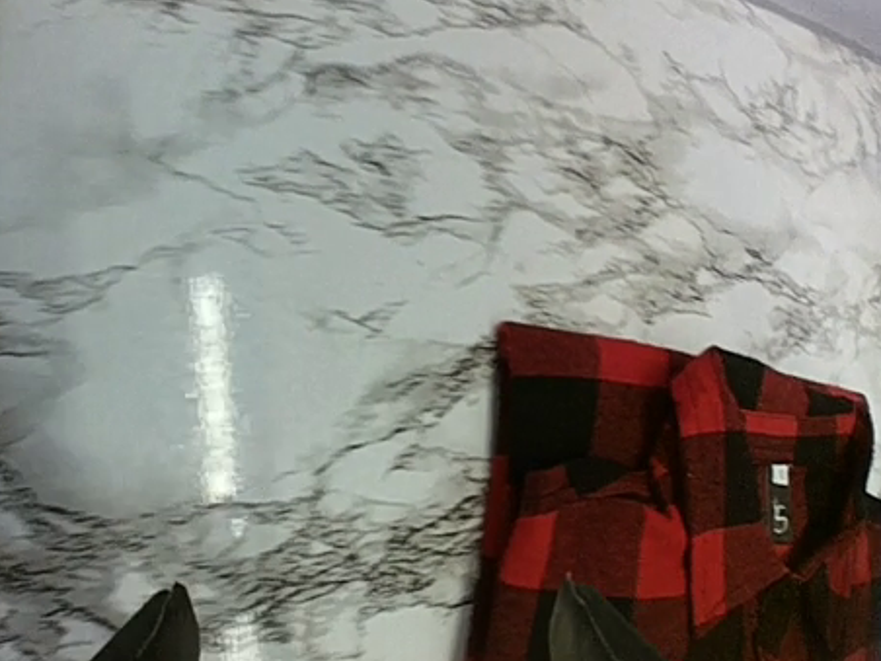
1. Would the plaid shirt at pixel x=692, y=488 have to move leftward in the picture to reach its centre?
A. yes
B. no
A
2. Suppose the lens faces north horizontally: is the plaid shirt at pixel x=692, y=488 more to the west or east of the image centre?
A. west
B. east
B
